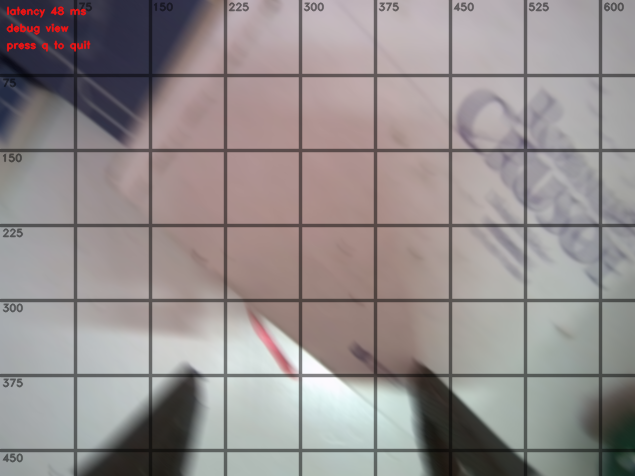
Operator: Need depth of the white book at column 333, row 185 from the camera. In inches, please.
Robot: 3.3
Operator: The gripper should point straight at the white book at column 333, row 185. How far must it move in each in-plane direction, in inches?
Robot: 0.4 right, 2.5 up
